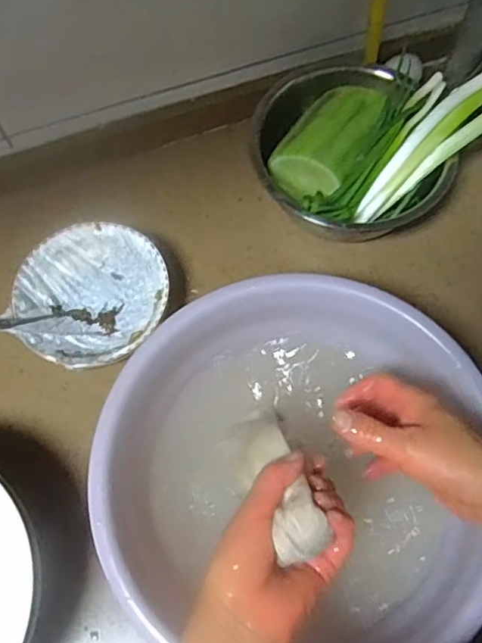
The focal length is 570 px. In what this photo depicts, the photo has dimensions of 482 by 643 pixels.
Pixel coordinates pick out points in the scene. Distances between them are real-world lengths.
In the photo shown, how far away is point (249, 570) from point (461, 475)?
0.14 m

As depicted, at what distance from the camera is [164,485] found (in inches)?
18.58

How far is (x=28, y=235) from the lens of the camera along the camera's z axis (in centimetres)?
62.9

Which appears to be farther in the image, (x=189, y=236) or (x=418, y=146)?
(x=189, y=236)

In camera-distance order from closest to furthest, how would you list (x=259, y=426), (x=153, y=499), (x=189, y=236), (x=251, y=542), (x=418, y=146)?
(x=251, y=542) < (x=259, y=426) < (x=153, y=499) < (x=418, y=146) < (x=189, y=236)

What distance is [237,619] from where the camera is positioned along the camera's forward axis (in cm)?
31.2

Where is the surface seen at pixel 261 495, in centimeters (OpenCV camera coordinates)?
(1.2, 10.7, 34.4)

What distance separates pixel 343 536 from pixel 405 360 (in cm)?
18.4

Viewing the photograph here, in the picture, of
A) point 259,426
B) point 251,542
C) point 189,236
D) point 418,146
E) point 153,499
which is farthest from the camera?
point 189,236

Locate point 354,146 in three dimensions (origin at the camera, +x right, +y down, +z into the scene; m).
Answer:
(0.114, -0.176, 0.572)

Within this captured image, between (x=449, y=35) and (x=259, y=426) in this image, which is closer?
(x=259, y=426)

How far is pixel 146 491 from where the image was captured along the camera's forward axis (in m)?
0.46

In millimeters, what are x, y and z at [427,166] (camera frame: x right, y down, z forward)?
(184, -153, 560)

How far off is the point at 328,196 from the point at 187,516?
0.34 m

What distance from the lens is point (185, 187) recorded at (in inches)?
25.40

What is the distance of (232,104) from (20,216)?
273mm

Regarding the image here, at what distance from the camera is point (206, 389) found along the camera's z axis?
0.51m

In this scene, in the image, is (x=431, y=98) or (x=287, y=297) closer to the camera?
(x=287, y=297)

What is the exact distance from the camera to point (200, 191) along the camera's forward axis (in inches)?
25.27

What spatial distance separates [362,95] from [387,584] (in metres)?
0.46

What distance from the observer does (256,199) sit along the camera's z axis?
2.073 ft

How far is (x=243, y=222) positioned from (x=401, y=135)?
0.18 metres

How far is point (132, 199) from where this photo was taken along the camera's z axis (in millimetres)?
639
